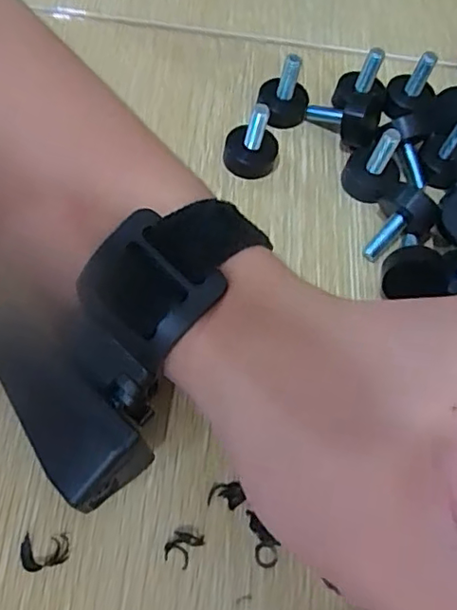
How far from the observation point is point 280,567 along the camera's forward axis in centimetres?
19.8

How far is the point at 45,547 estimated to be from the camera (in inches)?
7.44

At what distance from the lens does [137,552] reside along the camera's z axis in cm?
19.4

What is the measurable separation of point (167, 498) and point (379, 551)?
98 millimetres

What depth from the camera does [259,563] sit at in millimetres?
198

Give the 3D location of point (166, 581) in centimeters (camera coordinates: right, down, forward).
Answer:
(-2.2, 9.0, 19.1)

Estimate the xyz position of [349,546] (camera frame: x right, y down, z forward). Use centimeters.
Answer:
(2.4, 5.0, 12.4)

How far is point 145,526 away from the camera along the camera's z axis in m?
0.198

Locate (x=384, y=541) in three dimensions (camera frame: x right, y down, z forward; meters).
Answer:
(0.031, 0.047, 0.122)

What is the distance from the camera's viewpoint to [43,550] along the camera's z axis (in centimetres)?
18.8

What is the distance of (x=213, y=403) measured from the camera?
0.159 m

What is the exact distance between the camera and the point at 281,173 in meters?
0.277

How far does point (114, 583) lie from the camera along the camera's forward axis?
18.9 cm
